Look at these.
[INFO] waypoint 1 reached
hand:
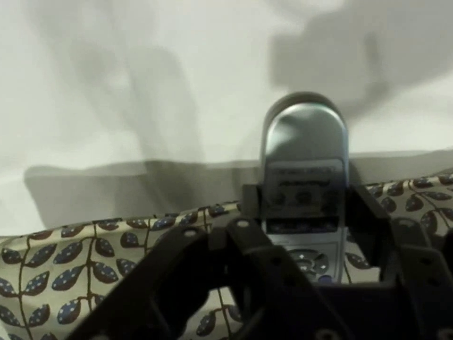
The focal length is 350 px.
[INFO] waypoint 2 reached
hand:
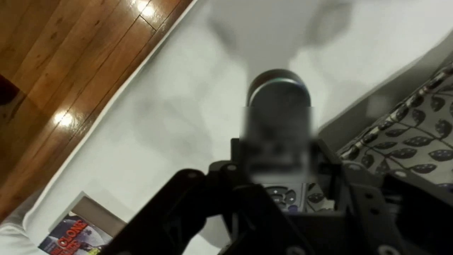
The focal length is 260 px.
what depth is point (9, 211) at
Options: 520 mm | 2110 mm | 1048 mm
1048 mm
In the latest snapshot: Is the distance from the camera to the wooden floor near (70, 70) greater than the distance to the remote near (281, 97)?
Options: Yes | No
Yes
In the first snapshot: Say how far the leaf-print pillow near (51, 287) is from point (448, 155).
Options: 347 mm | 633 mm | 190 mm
347 mm
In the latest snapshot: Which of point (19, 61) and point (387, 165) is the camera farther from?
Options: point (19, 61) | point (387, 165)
point (19, 61)
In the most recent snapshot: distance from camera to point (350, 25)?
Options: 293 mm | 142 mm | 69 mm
293 mm
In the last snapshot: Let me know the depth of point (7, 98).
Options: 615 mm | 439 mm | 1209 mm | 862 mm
862 mm
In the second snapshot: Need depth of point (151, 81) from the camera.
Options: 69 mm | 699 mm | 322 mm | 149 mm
322 mm
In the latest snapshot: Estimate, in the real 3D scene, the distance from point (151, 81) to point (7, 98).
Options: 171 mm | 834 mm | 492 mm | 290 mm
834 mm
